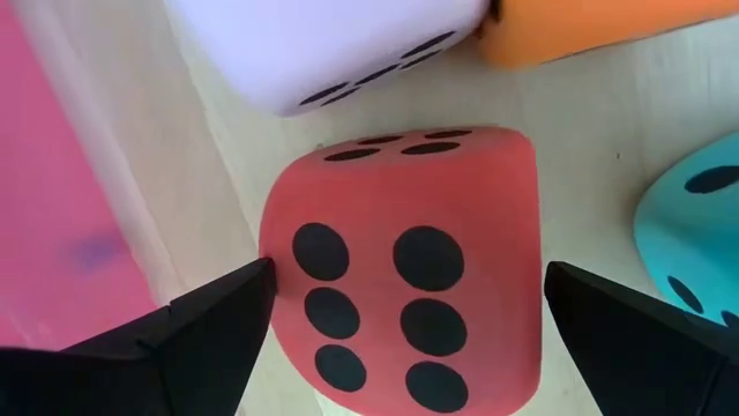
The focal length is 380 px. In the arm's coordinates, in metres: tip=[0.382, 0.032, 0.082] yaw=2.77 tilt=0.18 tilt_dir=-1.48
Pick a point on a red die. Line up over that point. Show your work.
Red die: pixel (403, 312)
Where the gripper would land: (407, 277)
Gap right in the picture ≈ -0.001 m
Gap up in the picture ≈ -0.006 m
Picture right, in the arm's axes = (cos(yaw), sin(yaw)) = (cos(2.77), sin(2.77)) = (-0.932, 0.363)
Picture up, in the arm's axes = (-sin(yaw), cos(yaw)) = (-0.363, -0.932)
Move = gap right × picture right + gap up × picture up = -0.001 × (-0.932, 0.363) + (-0.006) × (-0.363, -0.932) = (0.003, 0.005) m
Goal = tip + move = (0.382, 0.032) + (0.003, 0.005) = (0.385, 0.037) m
Length of the move = √(0.003² + 0.005²) = 0.006 m
Lined up already (within 0.02 m)? 0.006 < 0.02, so yes
